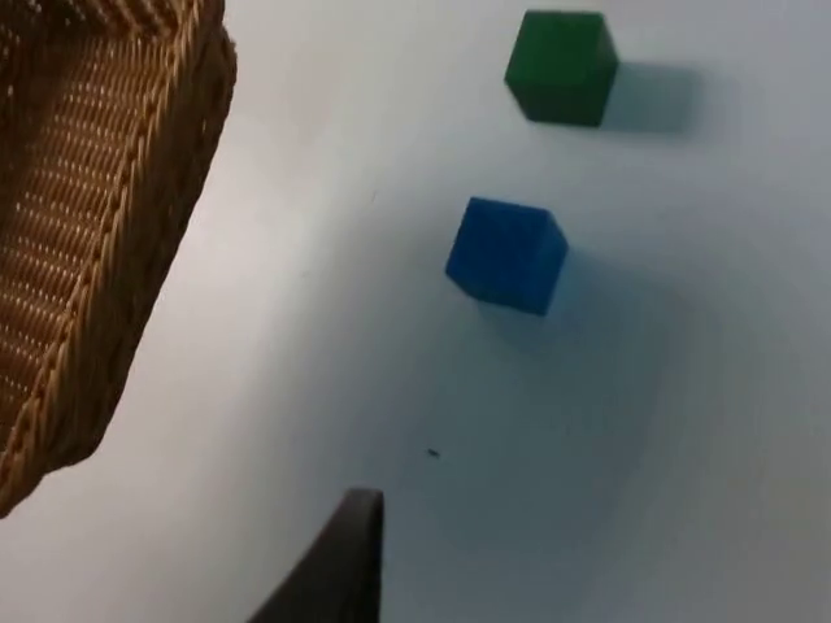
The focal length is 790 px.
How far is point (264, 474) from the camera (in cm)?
51.9
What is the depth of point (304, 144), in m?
0.592
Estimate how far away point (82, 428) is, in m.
0.349
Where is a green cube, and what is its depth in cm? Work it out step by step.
Pixel: (564, 61)
Edges: (510, 62), (615, 71)
Span in pixels = √((615 − 510)² + (71 − 62)²) = 105 px
Actual span ≈ 6.6 cm
Depth = focal length × actual span ÷ span in pixels = 790 × 6.6 ÷ 105 = 49.7 cm
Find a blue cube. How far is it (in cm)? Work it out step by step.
Pixel: (509, 252)
Edges: (457, 237), (559, 271)
Span in pixels = √((559 − 457)² + (271 − 237)²) = 108 px
Actual span ≈ 6.5 cm
Depth = focal length × actual span ÷ span in pixels = 790 × 6.5 ÷ 108 = 47.5 cm
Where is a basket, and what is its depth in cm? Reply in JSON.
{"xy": [117, 87], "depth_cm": 42.3}
